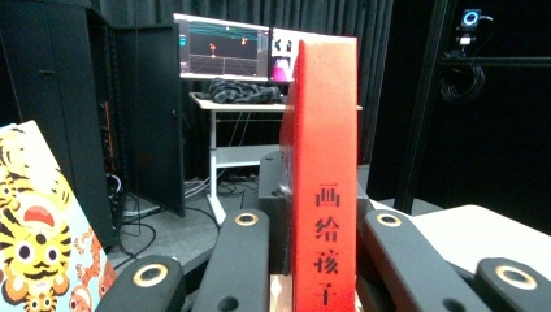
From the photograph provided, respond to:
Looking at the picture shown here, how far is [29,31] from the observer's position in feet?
3.327

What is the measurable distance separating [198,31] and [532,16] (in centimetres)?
167.9

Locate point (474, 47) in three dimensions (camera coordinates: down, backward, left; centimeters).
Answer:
(-54.6, -140.4, -100.1)

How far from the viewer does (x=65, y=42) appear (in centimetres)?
107.7

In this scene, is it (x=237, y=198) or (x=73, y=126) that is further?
(x=237, y=198)

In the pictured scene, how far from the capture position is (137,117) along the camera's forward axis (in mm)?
1680

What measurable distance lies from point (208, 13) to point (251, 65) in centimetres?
43.5

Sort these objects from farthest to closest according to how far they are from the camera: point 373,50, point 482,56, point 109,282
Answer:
point 373,50 > point 482,56 > point 109,282

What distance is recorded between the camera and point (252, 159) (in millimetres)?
2114

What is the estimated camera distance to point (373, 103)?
2.638 m

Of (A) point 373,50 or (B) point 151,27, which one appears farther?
(A) point 373,50

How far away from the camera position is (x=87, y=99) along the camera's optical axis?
1155 millimetres

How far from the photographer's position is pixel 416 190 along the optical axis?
1750 mm

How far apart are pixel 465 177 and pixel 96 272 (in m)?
1.728

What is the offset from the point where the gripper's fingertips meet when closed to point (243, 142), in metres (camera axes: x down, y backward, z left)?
(-0.114, -2.094, 0.259)

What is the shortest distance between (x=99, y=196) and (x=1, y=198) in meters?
1.361

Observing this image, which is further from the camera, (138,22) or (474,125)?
(138,22)

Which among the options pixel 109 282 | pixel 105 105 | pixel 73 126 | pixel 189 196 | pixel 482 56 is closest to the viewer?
pixel 109 282

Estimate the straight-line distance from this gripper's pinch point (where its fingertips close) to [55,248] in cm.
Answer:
11.5

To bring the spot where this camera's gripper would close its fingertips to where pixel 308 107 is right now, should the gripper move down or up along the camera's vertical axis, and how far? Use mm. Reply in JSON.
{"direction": "up", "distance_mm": 18}

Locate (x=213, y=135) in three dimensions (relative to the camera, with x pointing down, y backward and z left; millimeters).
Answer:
(-137, -1917, 420)

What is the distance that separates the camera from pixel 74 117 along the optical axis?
1.149 metres

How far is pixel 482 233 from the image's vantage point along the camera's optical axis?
55.1 cm

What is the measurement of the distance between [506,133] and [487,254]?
44.01 inches

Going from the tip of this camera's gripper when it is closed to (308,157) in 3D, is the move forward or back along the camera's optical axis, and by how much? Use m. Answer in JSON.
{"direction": "back", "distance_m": 0.052}

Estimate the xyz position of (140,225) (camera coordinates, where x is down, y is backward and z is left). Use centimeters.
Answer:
(42.1, -170.2, 81.6)

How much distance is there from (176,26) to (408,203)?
5.396ft
